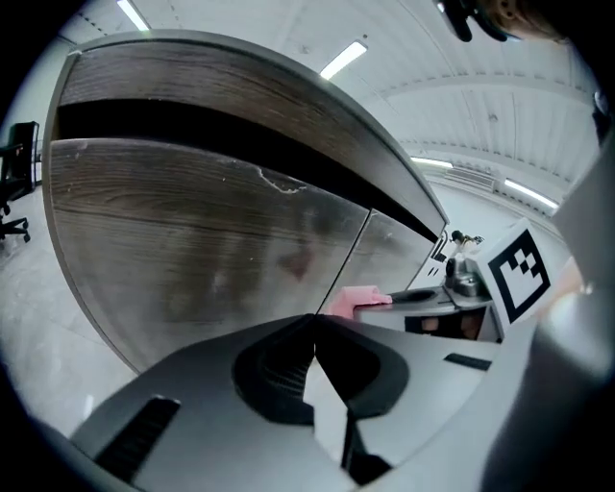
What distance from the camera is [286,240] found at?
152mm

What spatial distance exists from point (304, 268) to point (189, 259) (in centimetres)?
12.8

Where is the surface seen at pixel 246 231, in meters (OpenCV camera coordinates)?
(-0.058, -0.014, 0.127)

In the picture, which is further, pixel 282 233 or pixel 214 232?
pixel 282 233

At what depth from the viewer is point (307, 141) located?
10.8 cm

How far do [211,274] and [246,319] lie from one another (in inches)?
3.72

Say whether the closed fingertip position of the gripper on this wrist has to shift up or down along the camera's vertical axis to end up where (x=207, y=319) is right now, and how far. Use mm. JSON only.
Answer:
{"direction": "down", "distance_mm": 43}

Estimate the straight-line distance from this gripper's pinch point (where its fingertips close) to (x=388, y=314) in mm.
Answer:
68

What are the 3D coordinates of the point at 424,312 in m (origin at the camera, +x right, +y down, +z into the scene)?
(0.096, 0.056, 0.097)

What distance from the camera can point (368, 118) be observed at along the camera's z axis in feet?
0.379

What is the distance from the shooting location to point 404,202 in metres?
0.204

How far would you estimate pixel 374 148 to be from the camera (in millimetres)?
137

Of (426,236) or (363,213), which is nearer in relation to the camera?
(363,213)

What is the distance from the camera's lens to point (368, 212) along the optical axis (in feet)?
0.616

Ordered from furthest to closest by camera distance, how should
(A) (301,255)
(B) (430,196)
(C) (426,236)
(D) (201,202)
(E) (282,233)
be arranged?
(C) (426,236) > (B) (430,196) > (A) (301,255) > (E) (282,233) > (D) (201,202)

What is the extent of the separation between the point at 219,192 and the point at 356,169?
0.437 ft

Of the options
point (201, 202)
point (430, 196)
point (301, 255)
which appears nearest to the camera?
point (201, 202)

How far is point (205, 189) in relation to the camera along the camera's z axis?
95mm

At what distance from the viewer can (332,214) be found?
161 millimetres

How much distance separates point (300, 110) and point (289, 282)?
7.25 inches

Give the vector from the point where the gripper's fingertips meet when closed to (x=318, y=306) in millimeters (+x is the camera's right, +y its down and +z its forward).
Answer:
(8, 53, 135)

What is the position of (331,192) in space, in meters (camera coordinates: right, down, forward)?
(0.022, -0.056, 0.147)

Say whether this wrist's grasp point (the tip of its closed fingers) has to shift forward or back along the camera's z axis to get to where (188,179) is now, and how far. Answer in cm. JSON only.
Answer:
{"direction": "back", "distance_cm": 2.5}

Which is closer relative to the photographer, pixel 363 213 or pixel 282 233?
pixel 282 233

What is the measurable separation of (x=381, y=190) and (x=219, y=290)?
23.2 cm

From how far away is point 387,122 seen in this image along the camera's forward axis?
260.8cm

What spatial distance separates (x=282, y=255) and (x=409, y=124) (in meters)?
4.080
